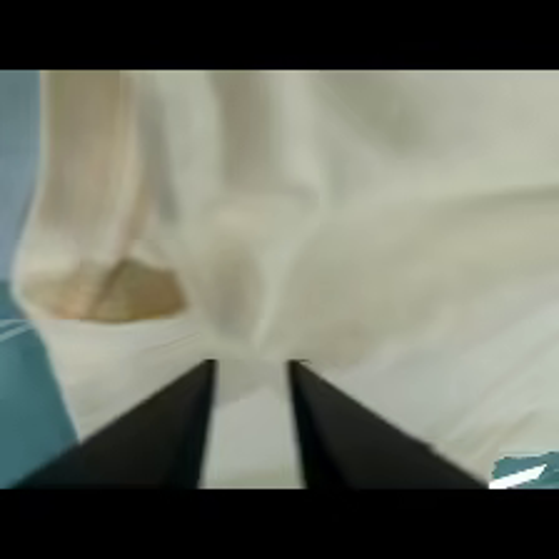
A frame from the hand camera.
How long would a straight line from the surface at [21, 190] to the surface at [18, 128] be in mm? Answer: 17 mm
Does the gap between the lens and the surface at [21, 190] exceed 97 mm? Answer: yes
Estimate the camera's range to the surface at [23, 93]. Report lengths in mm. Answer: 145 mm
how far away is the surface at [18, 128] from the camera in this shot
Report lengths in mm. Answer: 149 mm
